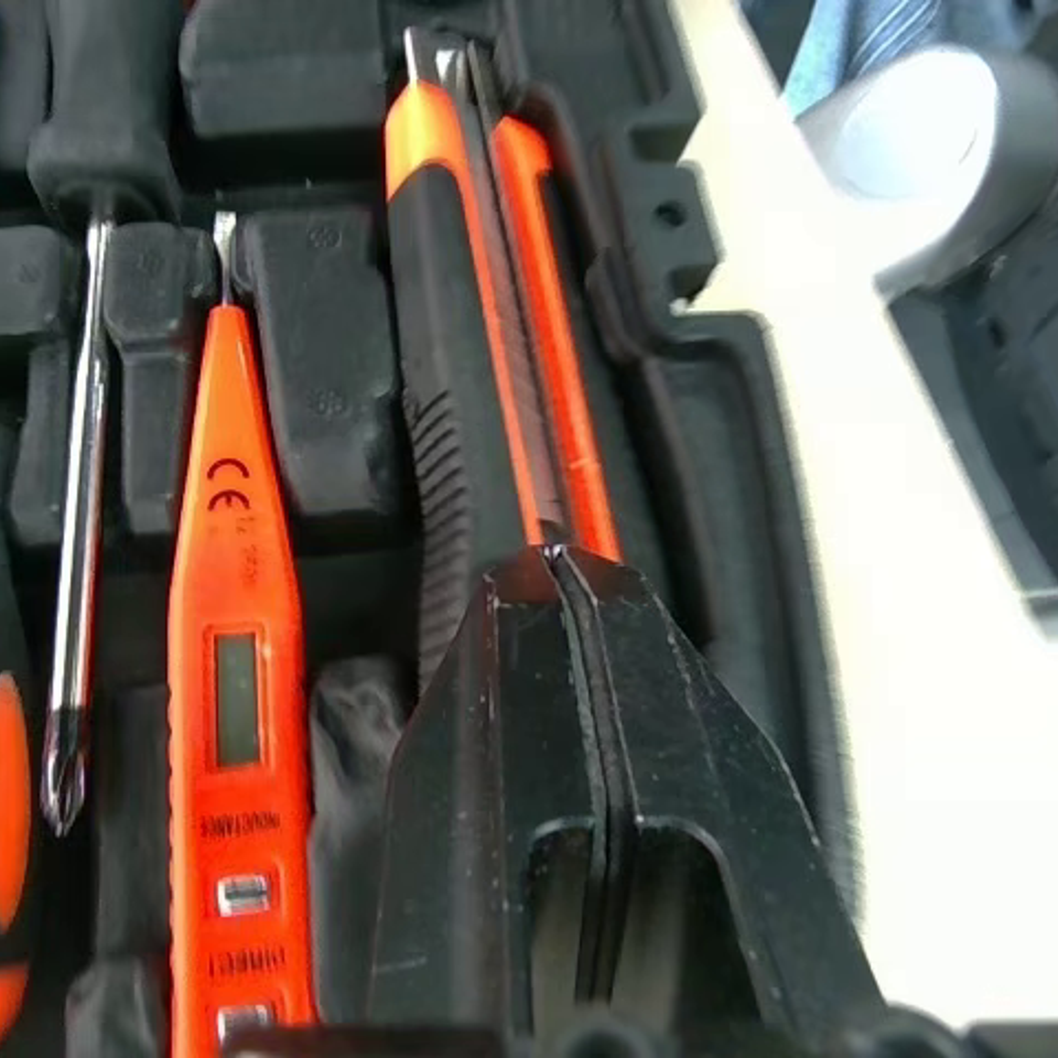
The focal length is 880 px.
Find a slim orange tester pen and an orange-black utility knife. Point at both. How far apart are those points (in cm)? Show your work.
Slim orange tester pen: at (228, 728), depth ≈ 10.9 cm
Orange-black utility knife: at (483, 329), depth ≈ 12.4 cm
Difference in the image plane ≈ 6.2 cm
Depth difference = 12.4 − 10.9 = 1.5 cm
Total distance = √(difference in the image plane² + depth difference²) = √(6.2² + 1.5²) = 6.4 cm
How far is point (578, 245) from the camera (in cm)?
14.3
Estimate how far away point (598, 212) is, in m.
0.138
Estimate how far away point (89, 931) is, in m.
0.110
